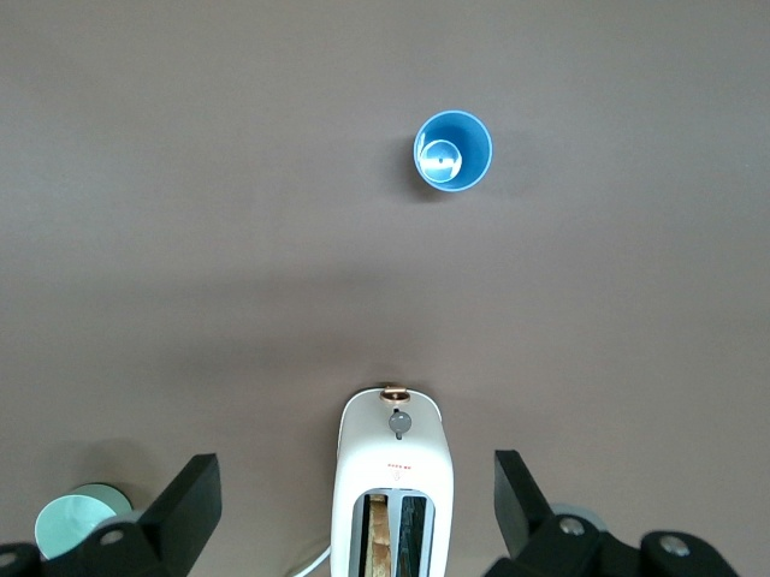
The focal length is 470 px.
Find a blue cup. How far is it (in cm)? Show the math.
Position in the image: (452, 143)
Endpoints: (425, 123), (480, 178)
Size in the image = √((480 − 425)² + (178 − 123)²) = 78 px
Actual size ≈ 8.7 cm
Depth = focal length × actual size ÷ size in the image = 470 × 8.7 ÷ 78 = 52.4 cm
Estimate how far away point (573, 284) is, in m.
0.620
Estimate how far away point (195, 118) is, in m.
0.579
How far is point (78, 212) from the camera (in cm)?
59.6
